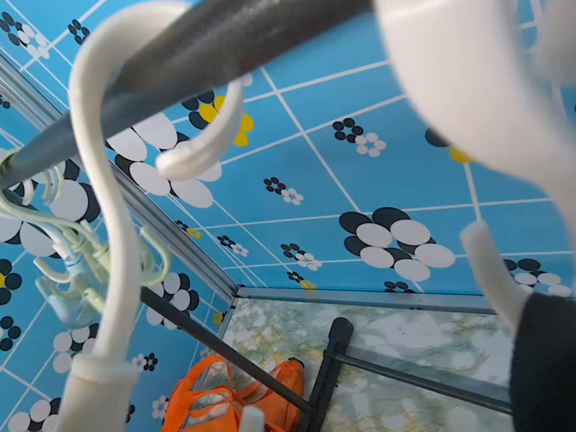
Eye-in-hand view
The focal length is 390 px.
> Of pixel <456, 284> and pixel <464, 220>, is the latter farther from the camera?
nope
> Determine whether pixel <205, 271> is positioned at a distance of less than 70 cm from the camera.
nope
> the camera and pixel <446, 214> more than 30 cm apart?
yep
